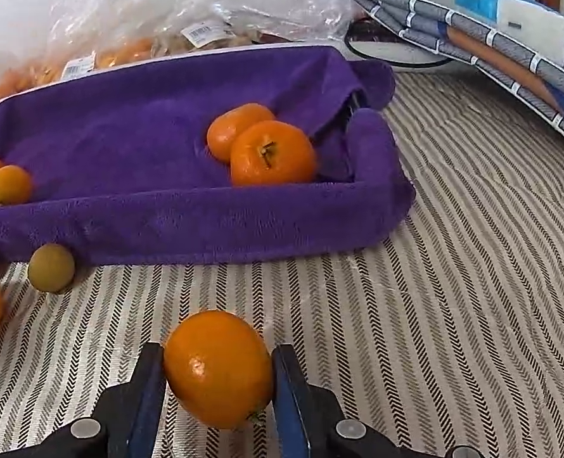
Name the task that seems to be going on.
Moving fruit with a gripper
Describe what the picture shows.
A black gripper holds an orange fruit above a striped cloth, with more fruit in and around a purple cloth-covered tray and plastic bags of fruit behind it.
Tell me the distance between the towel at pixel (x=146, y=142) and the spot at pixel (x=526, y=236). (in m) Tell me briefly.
Roughly 0.253 m.
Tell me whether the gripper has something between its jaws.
Yes, there is a round orange fruit between the jaws.
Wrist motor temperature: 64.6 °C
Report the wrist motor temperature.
64.6 °C
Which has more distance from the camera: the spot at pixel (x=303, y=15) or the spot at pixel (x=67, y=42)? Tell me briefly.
That's the spot at pixel (x=67, y=42).
